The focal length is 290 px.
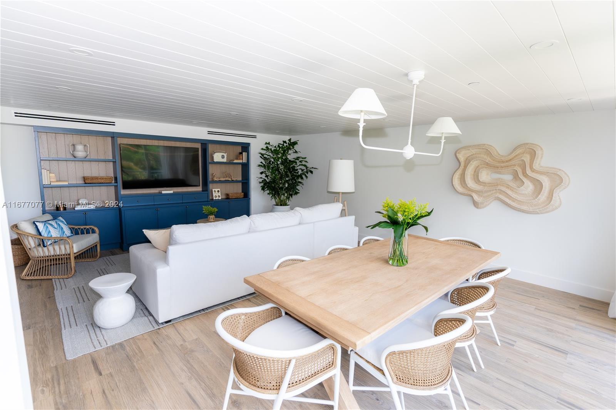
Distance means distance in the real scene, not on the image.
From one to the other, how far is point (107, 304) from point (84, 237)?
2158 millimetres

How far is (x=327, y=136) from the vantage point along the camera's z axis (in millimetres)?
6457

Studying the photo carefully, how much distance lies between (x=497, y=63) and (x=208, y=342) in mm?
3051

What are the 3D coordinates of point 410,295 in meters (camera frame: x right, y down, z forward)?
(0.61, 0.53, 1.71)

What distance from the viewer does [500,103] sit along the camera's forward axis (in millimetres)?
3084

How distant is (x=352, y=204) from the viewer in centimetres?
610

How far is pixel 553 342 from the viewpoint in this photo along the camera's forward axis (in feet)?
8.54

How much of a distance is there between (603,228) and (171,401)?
4.68 meters

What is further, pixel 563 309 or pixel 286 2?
pixel 563 309

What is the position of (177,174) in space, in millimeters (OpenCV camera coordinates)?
(-2664, -624, 5910)

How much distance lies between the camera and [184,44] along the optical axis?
1787mm

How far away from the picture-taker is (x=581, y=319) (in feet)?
9.89

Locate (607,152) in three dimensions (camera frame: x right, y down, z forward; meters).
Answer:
(3.41, -0.59, 3.30)

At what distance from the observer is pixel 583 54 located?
174cm

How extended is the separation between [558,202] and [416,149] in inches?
82.0

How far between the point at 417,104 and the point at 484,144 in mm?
1579

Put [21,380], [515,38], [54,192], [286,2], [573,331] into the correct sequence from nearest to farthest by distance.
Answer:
[21,380], [286,2], [515,38], [573,331], [54,192]

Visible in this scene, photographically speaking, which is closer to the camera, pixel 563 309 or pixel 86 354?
pixel 86 354

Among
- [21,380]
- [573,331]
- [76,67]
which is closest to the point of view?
[21,380]

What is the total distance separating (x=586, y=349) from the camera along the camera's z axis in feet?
8.25

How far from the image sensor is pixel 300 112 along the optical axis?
155 inches

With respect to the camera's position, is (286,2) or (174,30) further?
(174,30)

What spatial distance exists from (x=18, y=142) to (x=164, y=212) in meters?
2.26
